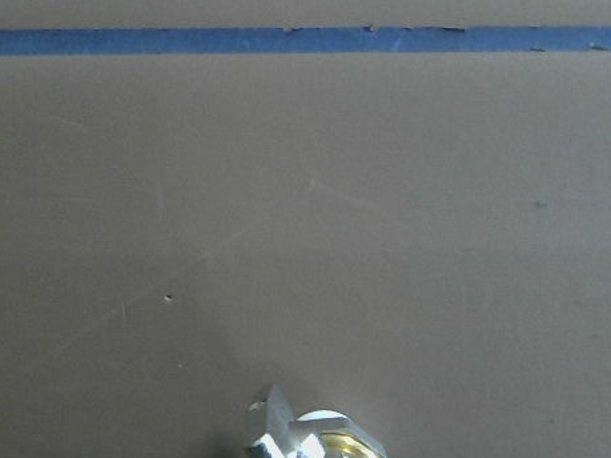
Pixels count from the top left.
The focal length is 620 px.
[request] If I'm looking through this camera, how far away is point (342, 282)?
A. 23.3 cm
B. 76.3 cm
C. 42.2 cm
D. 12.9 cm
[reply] A.
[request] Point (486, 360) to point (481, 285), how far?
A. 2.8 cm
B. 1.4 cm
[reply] A.
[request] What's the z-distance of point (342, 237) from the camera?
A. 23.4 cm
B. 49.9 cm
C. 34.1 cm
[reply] A.
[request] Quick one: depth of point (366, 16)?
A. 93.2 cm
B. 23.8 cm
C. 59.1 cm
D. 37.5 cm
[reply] B.
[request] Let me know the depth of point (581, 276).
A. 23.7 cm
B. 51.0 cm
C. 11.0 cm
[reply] A.
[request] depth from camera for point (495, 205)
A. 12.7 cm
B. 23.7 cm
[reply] B.
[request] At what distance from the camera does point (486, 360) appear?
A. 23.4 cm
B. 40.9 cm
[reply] A.
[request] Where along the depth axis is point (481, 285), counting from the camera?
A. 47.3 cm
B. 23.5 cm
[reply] B.
